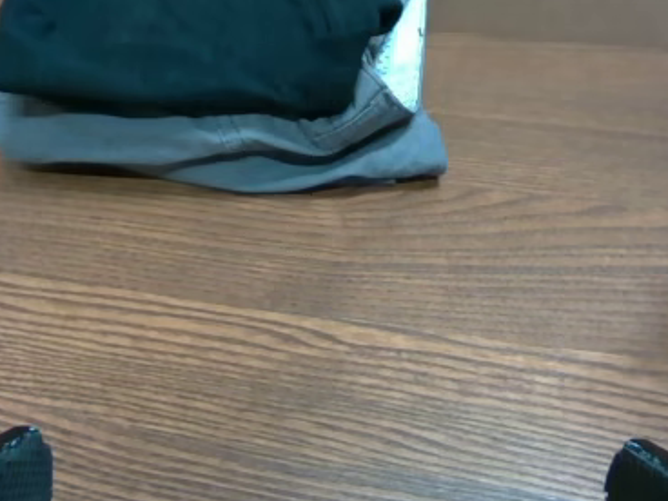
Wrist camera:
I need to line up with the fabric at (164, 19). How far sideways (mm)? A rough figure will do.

left 94

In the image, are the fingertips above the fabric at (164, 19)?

no

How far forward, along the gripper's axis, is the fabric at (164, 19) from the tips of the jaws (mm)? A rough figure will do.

277

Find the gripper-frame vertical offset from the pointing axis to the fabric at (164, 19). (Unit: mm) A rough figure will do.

up 46

